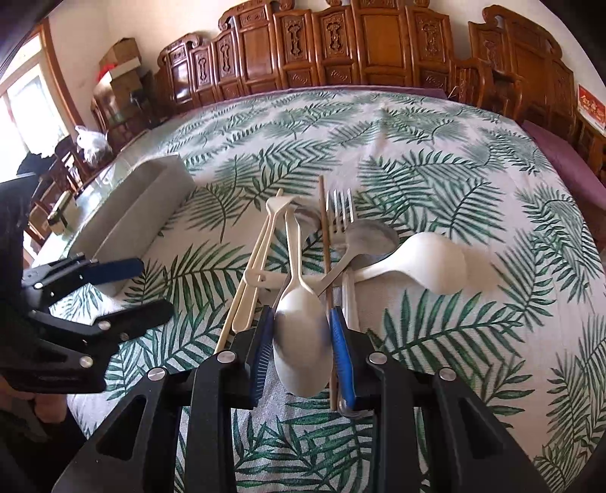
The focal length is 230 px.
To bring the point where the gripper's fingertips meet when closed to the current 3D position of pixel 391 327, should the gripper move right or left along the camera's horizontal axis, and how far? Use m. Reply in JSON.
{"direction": "right", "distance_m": 0.058}

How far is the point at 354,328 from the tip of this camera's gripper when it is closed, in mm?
37

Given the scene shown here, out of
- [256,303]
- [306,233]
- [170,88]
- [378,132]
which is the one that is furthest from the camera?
[170,88]

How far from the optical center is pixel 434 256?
0.141 metres

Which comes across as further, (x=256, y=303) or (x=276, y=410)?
(x=256, y=303)

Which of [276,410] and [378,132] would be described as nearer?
[276,410]

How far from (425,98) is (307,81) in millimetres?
855

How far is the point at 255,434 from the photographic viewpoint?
4.42 inches

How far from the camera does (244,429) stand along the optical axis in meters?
0.115

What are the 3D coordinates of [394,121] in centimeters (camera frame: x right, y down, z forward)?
(15.7, -22.8, 32.8)

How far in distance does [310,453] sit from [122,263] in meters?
0.202

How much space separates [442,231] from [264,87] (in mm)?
1381

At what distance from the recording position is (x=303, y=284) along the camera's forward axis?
0.133 meters

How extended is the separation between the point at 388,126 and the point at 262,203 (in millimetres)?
248

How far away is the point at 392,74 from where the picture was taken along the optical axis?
811 millimetres

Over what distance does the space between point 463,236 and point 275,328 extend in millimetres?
175

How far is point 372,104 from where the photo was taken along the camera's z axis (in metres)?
0.393

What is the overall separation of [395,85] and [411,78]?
96 mm

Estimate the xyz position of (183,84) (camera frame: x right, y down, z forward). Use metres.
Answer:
(-0.892, -1.287, 1.233)

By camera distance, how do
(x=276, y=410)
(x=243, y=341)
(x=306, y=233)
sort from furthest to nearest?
(x=306, y=233)
(x=276, y=410)
(x=243, y=341)

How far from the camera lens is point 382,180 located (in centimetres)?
23.2

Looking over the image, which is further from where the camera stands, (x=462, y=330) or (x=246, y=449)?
(x=462, y=330)

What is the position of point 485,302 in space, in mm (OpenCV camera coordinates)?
(138, 34, 132)

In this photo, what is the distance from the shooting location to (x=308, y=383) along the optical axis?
4.33 inches

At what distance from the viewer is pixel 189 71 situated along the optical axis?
3.762ft

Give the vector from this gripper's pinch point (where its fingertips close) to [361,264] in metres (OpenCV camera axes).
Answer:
(0.043, -0.030, 0.040)

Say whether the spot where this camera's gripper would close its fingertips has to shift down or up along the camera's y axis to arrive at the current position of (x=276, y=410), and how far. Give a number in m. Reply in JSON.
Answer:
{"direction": "down", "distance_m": 0.059}
